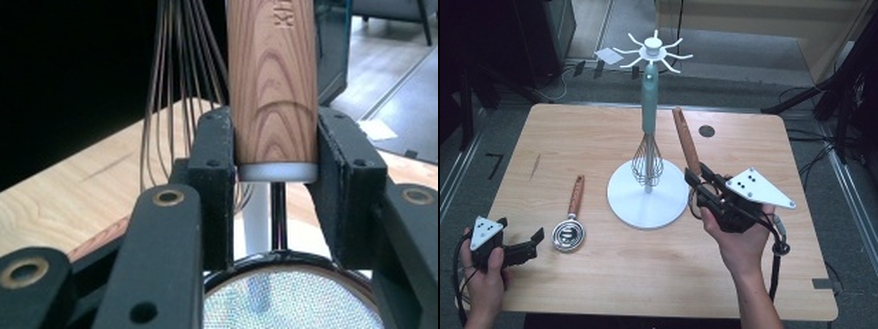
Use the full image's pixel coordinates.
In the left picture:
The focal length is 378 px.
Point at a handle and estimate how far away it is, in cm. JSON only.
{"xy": [271, 33], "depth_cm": 9.5}
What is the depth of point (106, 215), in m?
0.447
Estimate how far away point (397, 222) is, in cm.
6.7
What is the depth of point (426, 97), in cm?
220.5
